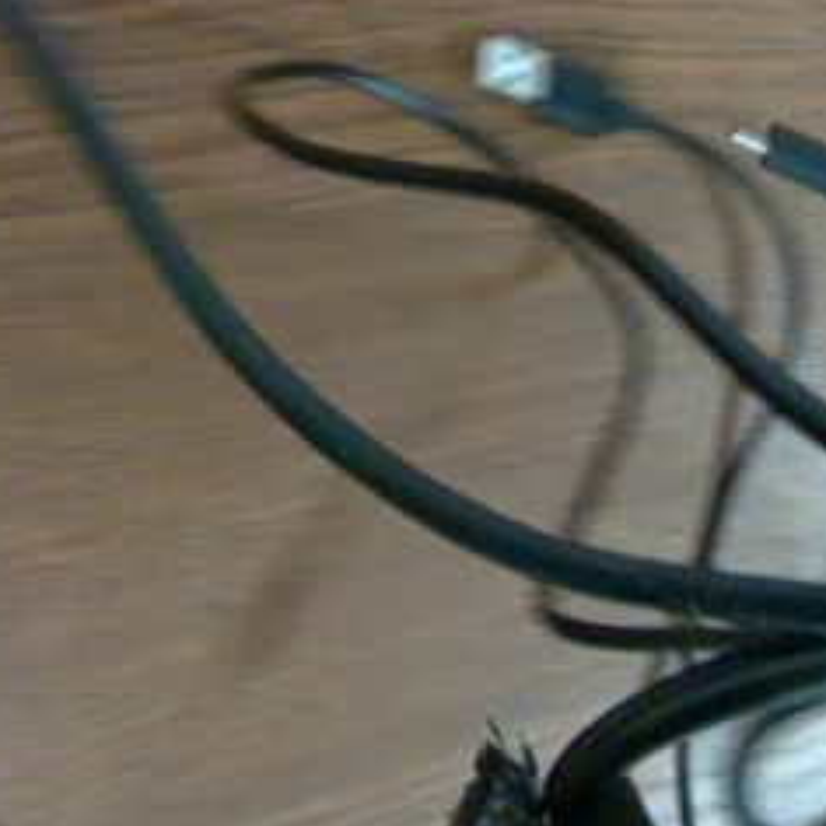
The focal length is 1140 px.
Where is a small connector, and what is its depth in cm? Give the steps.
Location: (526, 75)
Opposite edges: (477, 56), (639, 123)
Size in the image = √((639 - 477)² + (123 - 56)²) = 175 px
Real size ≈ 3.9 cm
Distance from the camera = focal length · real size / size in the image = 1140 · 3.9 / 175 = 25.4 cm
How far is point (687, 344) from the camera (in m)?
0.266
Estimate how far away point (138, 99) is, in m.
0.218
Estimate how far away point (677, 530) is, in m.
0.272
